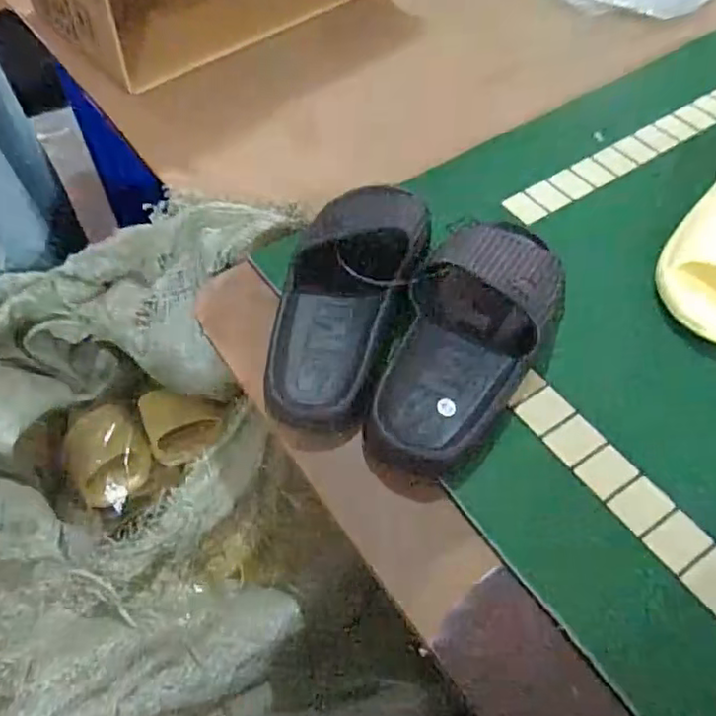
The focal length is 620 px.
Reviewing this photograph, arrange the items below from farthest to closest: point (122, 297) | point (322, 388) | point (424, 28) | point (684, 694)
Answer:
point (424, 28) → point (122, 297) → point (322, 388) → point (684, 694)

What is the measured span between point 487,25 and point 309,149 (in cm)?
38.5

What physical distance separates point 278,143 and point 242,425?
340 millimetres

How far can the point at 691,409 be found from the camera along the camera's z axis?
54.3 cm

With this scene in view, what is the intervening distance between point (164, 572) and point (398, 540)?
242 millimetres

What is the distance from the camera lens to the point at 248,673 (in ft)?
1.571

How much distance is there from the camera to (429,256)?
498 millimetres

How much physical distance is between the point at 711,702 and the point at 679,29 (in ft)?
2.624

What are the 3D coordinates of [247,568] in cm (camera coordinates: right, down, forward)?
(-11.1, 20.9, 60.4)

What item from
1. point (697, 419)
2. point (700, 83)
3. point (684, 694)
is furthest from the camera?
point (700, 83)

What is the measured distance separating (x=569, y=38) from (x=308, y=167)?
17.28 inches

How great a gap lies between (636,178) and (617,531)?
38.9 cm

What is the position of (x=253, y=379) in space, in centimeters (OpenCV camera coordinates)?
(-8.6, 1.8, 50.8)

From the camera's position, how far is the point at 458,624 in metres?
0.389

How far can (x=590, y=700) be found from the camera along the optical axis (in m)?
0.363

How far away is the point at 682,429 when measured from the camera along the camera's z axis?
0.547 metres

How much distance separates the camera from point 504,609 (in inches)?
15.52

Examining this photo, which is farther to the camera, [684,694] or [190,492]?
[190,492]

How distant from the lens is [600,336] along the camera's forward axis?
593 mm

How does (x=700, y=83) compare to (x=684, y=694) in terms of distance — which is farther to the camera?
(x=700, y=83)

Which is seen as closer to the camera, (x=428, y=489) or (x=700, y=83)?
(x=428, y=489)

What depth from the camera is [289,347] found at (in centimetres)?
49.5

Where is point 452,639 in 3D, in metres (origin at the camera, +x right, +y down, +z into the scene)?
(0.058, 0.175, 0.384)
